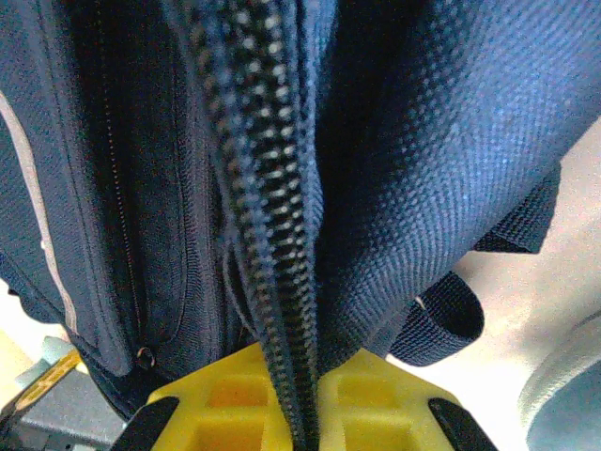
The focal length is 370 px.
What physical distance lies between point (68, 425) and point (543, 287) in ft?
0.820

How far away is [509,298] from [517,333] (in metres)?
0.016

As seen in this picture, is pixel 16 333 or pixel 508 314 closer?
pixel 508 314

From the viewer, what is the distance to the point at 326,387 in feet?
0.220

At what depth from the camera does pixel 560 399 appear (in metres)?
0.105

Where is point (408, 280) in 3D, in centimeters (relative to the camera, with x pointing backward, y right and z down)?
(-6.5, 1.9, 1.0)

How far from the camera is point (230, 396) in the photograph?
72mm

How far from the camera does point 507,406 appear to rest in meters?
0.153

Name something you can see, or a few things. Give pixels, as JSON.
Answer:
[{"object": "zipper band", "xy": [265, 235]}]

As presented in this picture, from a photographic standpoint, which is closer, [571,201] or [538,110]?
[538,110]

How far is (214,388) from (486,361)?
12.2cm

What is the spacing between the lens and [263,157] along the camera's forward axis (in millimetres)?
43

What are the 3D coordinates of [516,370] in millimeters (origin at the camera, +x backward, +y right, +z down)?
(-142, 85, 56)

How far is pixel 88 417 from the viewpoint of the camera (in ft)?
0.711

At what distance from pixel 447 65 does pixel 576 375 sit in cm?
9.8

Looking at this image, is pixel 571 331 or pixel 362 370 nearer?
pixel 362 370

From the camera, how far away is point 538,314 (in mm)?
126

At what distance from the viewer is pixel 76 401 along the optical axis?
21.7 cm
